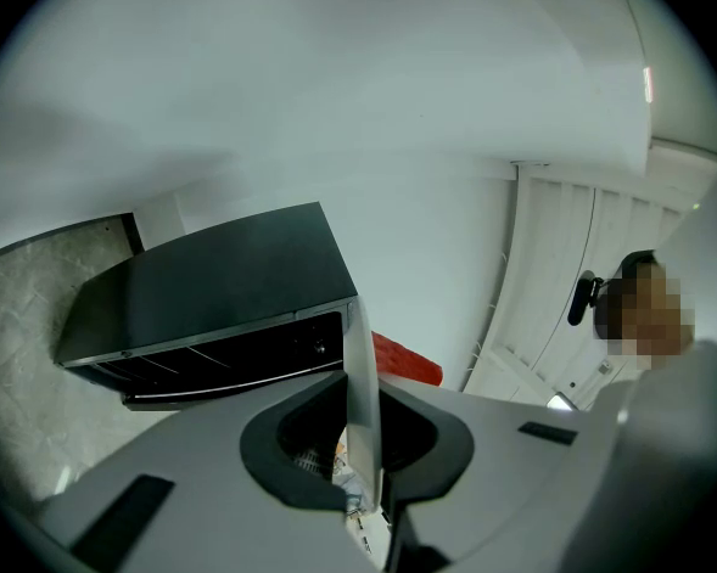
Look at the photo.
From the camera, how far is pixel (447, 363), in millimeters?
2087
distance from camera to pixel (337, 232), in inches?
40.0
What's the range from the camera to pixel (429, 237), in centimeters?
122.5
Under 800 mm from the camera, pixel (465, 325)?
Nope.
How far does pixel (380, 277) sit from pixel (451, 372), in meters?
1.950
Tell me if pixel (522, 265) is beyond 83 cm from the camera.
Yep.
